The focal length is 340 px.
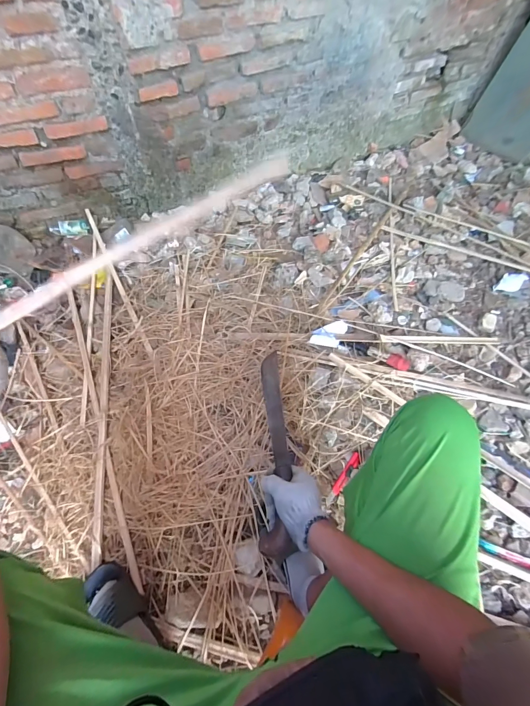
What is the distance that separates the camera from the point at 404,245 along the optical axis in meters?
1.38

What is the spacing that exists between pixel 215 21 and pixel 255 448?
1391 millimetres

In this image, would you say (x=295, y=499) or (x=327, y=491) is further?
(x=327, y=491)

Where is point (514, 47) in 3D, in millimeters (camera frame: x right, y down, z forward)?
(1321, -1621, 1783)

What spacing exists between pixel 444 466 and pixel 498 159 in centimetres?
207.6

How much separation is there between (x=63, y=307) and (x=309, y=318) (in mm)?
821

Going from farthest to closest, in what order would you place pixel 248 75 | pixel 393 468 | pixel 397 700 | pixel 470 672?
1. pixel 248 75
2. pixel 393 468
3. pixel 470 672
4. pixel 397 700

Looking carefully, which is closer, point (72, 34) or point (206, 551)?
point (206, 551)

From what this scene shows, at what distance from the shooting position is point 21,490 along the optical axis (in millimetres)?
850

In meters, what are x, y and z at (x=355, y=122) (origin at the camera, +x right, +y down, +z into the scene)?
(0.443, -1.127, 1.644)

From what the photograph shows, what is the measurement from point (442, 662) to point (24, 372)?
3.813ft

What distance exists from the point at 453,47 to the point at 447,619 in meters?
2.33

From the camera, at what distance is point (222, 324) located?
43.77 inches

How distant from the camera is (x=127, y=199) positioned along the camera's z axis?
1366mm

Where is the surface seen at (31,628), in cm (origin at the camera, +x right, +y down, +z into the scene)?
(-23.5, 27.7, 33.8)

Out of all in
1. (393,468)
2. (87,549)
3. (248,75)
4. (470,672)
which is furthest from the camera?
(248,75)

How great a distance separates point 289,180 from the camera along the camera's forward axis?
1608 millimetres

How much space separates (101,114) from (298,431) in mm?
1233

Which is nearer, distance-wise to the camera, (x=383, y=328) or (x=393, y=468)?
(x=393, y=468)

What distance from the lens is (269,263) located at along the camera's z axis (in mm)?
1321

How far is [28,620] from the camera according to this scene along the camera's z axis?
0.34 m

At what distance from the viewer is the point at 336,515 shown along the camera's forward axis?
824 mm

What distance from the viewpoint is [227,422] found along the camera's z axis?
2.987 feet
